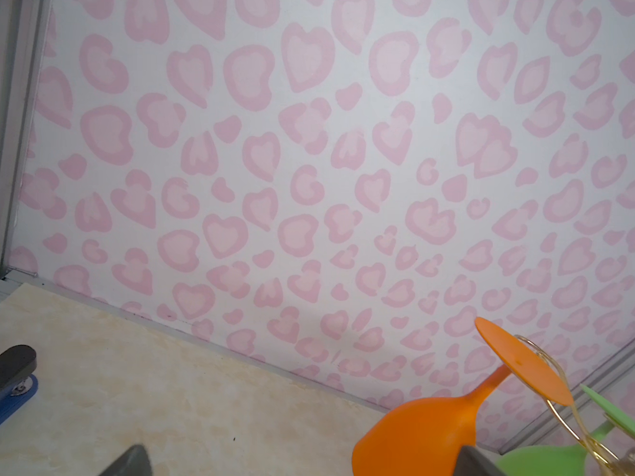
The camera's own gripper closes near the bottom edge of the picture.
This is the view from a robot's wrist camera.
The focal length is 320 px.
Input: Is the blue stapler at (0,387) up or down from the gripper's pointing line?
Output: It's down in the gripper's frame.
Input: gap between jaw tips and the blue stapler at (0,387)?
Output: I'd put it at 37.6 cm.
